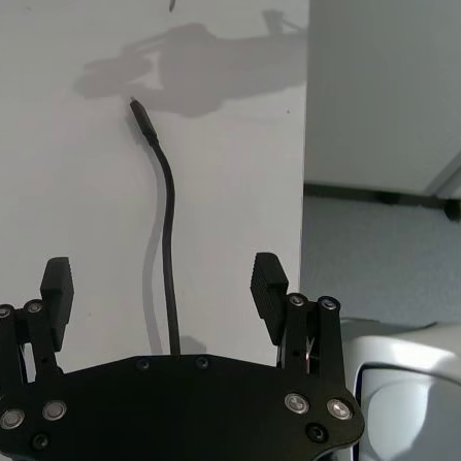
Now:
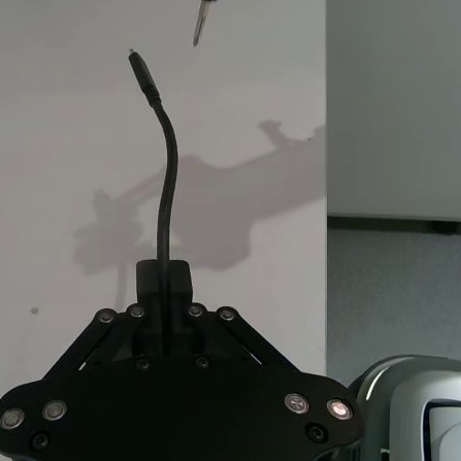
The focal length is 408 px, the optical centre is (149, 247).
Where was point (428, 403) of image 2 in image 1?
[362, 365]
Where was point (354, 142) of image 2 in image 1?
[315, 109]
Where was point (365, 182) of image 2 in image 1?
[321, 149]
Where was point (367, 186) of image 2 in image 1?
[323, 154]
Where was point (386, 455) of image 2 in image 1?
hidden
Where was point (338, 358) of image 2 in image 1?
hidden
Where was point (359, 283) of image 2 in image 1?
[306, 248]
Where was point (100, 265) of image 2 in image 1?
[57, 242]
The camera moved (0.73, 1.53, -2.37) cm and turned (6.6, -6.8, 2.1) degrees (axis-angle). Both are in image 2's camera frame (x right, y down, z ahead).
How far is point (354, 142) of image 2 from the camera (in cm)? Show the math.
Match in image 1: (315, 109)
Lens distortion: small
With the camera's turn undone = (315, 109) rotated by (-6.6, 6.8, -2.1) degrees = (363, 147)
Shift in x = 363 - 354 = 9 px, too small to triangulate
Depth by eye ≈ 98.1 cm
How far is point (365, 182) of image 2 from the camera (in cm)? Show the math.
Match in image 1: (321, 149)
Lens distortion: small
With the camera's turn undone = (321, 149) rotated by (-6.6, 6.8, -2.1) degrees = (374, 186)
Shift in x = 374 - 365 = 9 px, too small to triangulate
Depth by eye ≈ 108.1 cm
